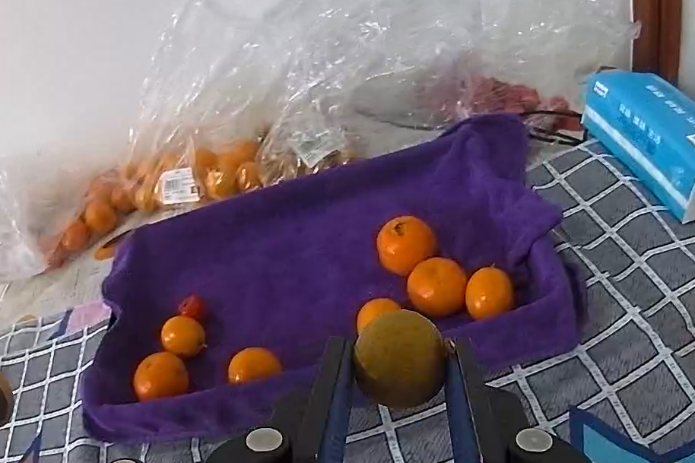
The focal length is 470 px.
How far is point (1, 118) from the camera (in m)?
0.447
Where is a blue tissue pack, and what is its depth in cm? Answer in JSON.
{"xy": [679, 149], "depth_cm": 30.7}
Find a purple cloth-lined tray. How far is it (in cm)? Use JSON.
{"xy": [282, 261], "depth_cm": 38.1}
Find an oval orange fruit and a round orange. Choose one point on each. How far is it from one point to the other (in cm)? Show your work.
Oval orange fruit: pixel (489, 290), depth ≈ 28.7 cm
Round orange: pixel (438, 279), depth ≈ 30.0 cm
Difference across the image ≈ 3.1 cm
Depth difference = 30.0 − 28.7 = 1.3 cm
Distance = √(difference across the image² + depth difference²) = √(3.1² + 1.3²) = 3.4 cm
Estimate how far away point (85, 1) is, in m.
0.407
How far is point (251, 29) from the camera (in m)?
0.442
